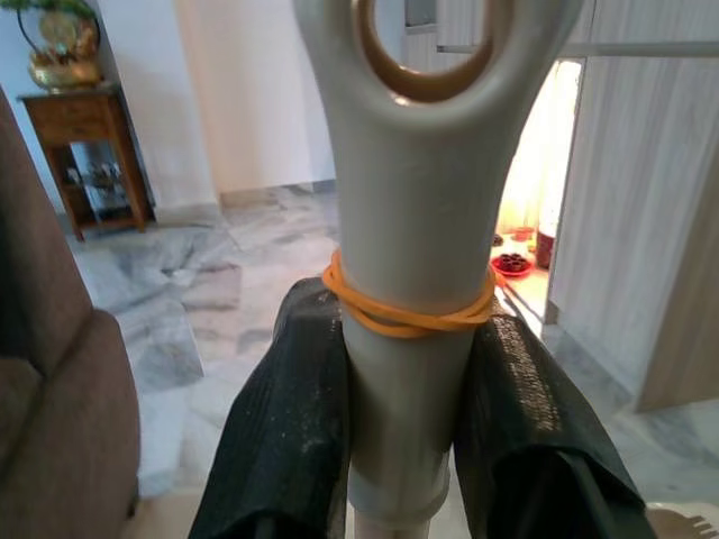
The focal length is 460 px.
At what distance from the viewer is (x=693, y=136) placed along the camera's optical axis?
2.770 feet

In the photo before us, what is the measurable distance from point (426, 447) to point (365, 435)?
0.013 m

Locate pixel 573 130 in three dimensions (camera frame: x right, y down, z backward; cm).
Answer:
(54.5, -35.4, -118.7)

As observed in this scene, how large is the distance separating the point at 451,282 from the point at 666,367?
47.32 inches

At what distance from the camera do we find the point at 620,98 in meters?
1.011

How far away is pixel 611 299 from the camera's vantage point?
3.695 ft

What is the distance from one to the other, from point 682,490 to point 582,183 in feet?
2.337

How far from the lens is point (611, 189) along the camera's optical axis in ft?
3.521

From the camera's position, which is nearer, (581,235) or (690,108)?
(690,108)

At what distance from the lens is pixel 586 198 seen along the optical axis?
3.830 ft

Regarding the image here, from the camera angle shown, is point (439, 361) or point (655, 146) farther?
point (655, 146)

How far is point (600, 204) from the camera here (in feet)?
3.666

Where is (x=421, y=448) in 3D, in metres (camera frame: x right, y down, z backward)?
(0.010, 0.032, -0.079)

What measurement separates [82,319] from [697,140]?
3.875 ft

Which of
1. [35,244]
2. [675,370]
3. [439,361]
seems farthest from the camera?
[675,370]

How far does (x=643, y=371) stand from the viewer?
3.420 feet

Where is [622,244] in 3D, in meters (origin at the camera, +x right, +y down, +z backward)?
(0.601, -0.053, -1.059)

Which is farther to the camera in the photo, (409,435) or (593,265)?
(593,265)

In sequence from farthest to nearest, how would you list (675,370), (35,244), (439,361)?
(675,370)
(35,244)
(439,361)

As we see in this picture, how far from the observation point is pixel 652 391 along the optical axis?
1.060m

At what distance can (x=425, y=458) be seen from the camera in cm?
8.3

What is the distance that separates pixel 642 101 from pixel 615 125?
0.089 meters

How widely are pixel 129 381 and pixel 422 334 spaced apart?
97.7 centimetres
